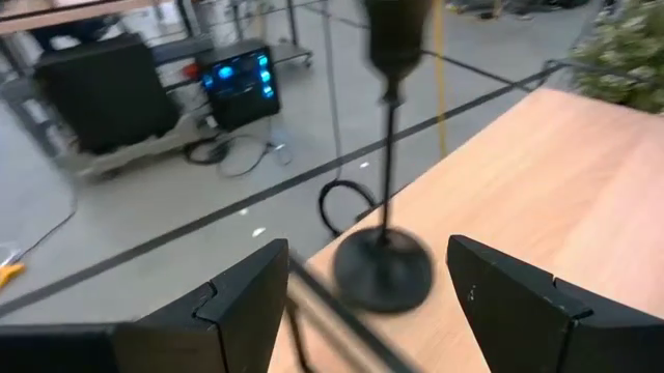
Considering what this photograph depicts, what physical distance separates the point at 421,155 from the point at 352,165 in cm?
43.1

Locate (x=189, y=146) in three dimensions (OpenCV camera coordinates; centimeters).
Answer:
(-98.0, -29.2, 225.9)

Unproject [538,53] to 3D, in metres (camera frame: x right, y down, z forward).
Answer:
(1.904, -1.274, 3.099)

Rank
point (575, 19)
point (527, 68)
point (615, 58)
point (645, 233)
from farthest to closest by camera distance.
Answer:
point (575, 19) → point (527, 68) → point (615, 58) → point (645, 233)

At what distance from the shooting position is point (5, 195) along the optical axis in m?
2.001

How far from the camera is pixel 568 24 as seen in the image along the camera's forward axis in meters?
3.652

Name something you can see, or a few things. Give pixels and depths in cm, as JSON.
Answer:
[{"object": "candle stick holder", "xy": [384, 263], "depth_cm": 21.2}]

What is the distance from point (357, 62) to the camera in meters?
3.156

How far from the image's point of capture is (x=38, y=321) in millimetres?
1350

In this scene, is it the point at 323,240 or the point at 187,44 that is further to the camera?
the point at 187,44

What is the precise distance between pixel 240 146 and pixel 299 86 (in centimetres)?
92.0

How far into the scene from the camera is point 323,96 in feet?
8.778

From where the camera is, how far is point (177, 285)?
1.436 metres

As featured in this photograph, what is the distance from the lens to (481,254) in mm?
89

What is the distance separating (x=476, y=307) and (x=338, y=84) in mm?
2889

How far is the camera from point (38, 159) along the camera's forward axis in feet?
7.476

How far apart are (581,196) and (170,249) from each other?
1.670 m
